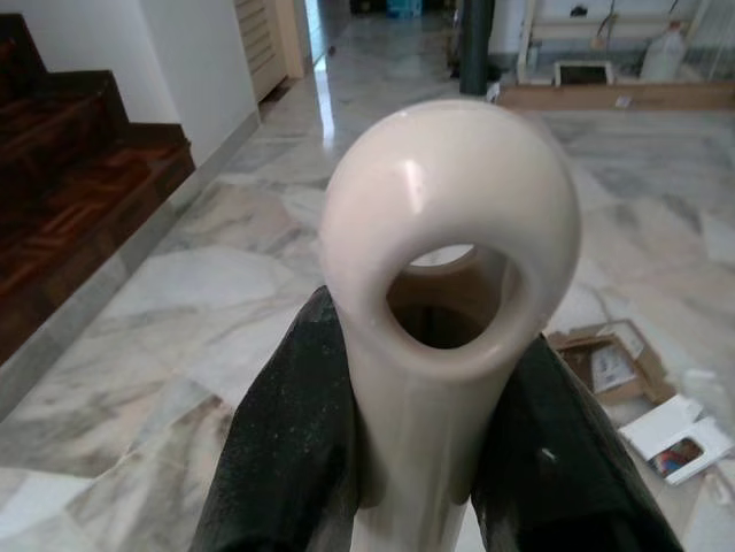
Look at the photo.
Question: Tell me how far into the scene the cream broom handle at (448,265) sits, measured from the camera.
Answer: ~6.4 centimeters

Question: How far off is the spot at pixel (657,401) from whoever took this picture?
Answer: ~86.4 centimeters

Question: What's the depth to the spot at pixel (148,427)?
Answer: ~93.1 centimeters

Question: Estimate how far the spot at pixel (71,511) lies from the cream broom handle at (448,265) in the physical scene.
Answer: ~101.4 centimeters

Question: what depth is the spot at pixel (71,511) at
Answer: ~81.8 centimeters

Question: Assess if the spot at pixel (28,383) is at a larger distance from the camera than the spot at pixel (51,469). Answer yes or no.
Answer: yes

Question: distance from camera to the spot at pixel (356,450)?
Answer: ~6.6 centimeters

